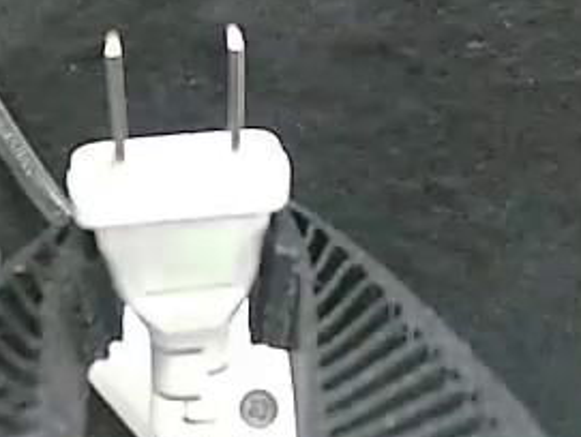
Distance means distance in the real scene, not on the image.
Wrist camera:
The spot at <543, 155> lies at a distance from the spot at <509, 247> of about 1.8 centimeters.
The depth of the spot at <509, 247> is 17.0 centimeters.
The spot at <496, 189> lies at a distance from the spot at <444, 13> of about 3.4 centimeters.
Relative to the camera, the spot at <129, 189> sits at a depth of 11.8 centimeters.
